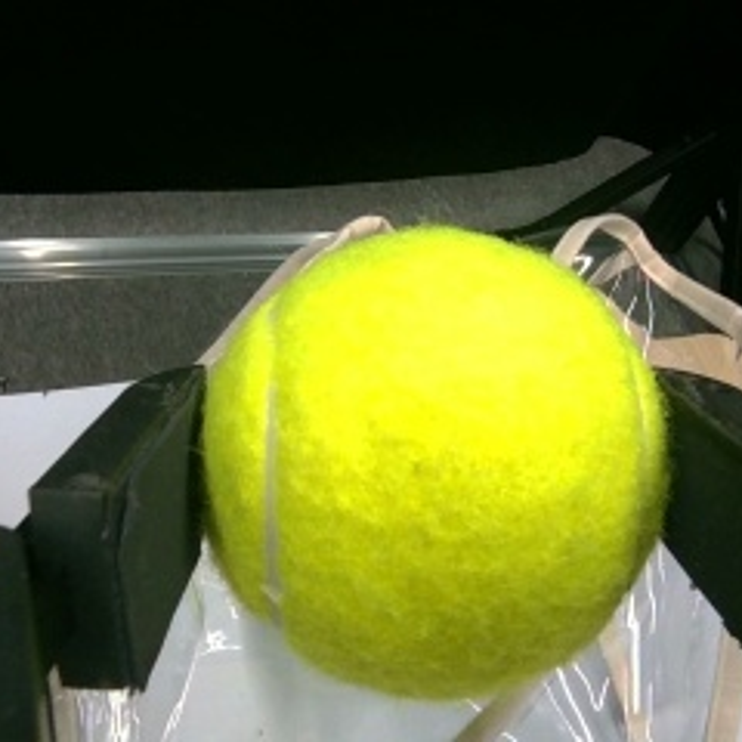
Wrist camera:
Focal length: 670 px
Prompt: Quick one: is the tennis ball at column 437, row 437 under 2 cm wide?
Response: No.

